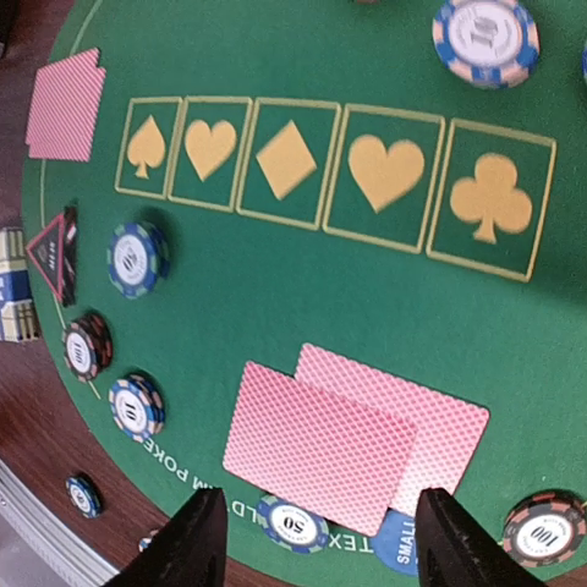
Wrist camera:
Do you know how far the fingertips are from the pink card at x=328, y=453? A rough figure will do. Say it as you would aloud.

Four inches.

